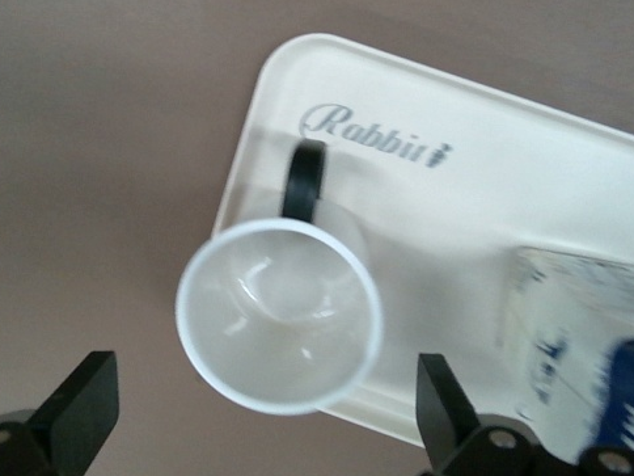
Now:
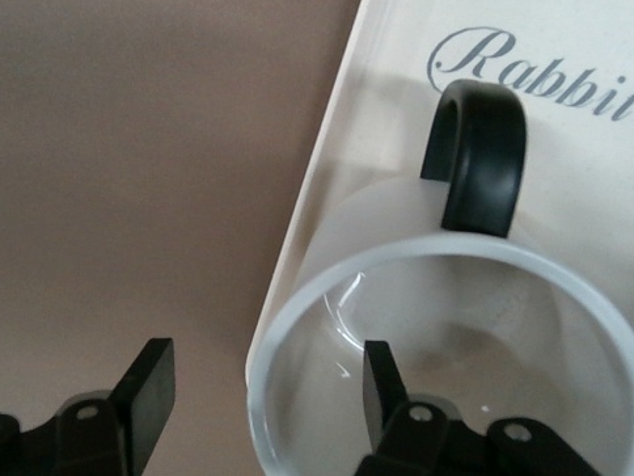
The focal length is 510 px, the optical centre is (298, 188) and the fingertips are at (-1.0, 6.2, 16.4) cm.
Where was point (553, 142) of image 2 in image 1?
[376, 173]
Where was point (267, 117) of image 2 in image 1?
[202, 155]
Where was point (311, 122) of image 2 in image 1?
[228, 159]
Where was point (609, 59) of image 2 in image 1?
[406, 125]
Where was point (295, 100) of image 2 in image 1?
[219, 145]
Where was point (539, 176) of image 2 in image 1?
[370, 195]
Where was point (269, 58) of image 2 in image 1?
[202, 119]
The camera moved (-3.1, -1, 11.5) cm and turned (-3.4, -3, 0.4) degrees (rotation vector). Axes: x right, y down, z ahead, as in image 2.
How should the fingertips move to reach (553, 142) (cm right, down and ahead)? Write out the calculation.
Match in image 1: (376, 173)
Lens distortion: small
Without the rotation = (376, 173) rotated by (3.4, 3, -0.4) degrees = (404, 142)
Parallax in x = 404 - 553 = -149 px
Pixels from centre = 404 - 298 = 106 px
Depth = (focal length * move right - pixels from centre * move ahead) / parallax = (510 * (-3.1) - 106 * 11.5) / (-149) = (-1581 - 1219) / (-149) = -2800 / (-149) = 18.8 cm
Right of the camera = (x - centre x) * depth / focal length = (553 - 298) * 18.8 / 510 = 9.4 cm
Down from the camera = (y - centre y) * depth / focal length = (142 - 188) * 18.8 / 510 = -1.7 cm
From the fingertips = (right, down, depth) - fingertips = (9.4, -1.7, 18.8) - (-1.0, 6.2, 16.4) = (10.4, -7.9, 2.4) cm
Would the fingertips close on that exact spot? no
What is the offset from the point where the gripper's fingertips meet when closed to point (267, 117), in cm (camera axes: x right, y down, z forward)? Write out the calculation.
Match in image 1: (202, 155)
Lens distortion: small, but the parallax is too slight for a reliable depth
Depth by eye: about 20.0 cm
Right of the camera = (x - centre x) * depth / focal length = (267 - 298) * 20.0 / 510 = -1.2 cm
Down from the camera = (y - centre y) * depth / focal length = (117 - 188) * 20.0 / 510 = -2.8 cm
From the fingertips = (right, down, depth) - fingertips = (-1.2, -2.8, 20.0) - (-1.0, 6.2, 16.4) = (-0.2, -9.0, 3.6) cm
Would the fingertips close on that exact spot? no
